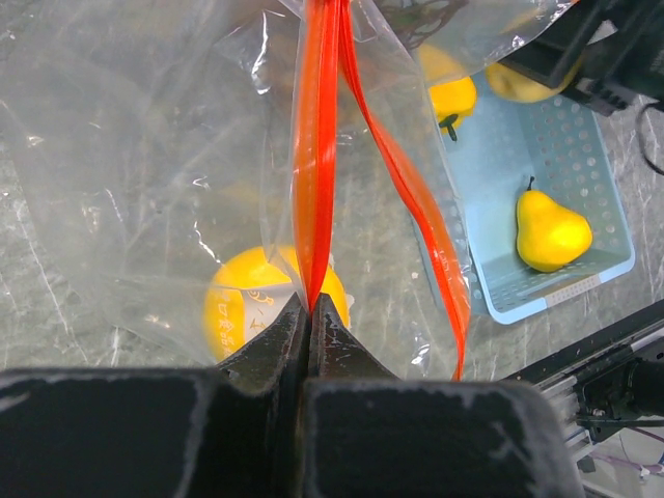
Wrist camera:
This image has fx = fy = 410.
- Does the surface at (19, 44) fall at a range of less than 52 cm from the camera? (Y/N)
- Y
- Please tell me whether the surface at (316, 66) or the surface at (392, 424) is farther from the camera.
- I think the surface at (316, 66).
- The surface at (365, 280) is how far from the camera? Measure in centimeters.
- The surface at (365, 280) sits about 38.3 cm away.
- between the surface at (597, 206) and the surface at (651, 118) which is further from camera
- The surface at (651, 118), by depth.
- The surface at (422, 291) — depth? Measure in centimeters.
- The camera is 40.7 cm from the surface at (422, 291).
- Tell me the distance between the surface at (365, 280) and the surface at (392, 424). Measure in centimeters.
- I'd say 35.1 cm.
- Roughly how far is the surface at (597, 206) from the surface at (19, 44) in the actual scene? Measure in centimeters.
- 54.3 cm
